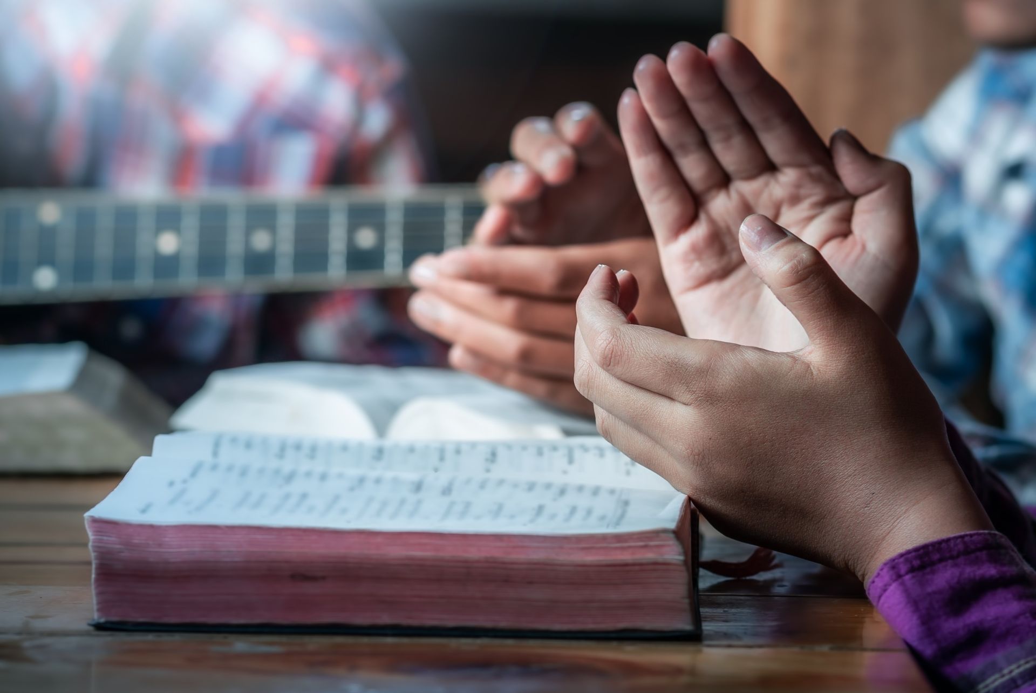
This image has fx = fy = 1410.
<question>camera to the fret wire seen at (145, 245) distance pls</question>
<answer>906 millimeters</answer>
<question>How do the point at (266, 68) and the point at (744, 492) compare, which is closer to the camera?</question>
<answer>the point at (744, 492)</answer>
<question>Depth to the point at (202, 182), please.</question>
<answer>955 millimeters</answer>
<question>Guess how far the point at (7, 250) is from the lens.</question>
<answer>915 millimeters</answer>
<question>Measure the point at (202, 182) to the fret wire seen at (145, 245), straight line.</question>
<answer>72 millimeters</answer>
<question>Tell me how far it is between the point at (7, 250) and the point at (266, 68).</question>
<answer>210 millimeters</answer>
